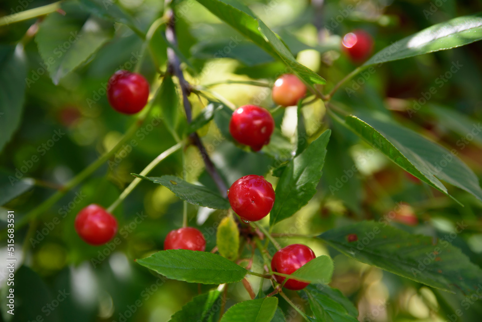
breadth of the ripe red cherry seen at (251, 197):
0.6 inches
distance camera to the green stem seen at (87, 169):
8.5 inches
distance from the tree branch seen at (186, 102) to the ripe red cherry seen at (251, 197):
2.6 inches
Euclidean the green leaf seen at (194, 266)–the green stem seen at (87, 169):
3.6 inches
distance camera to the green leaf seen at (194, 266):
5.8 inches
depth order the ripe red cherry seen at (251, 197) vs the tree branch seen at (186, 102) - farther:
the tree branch
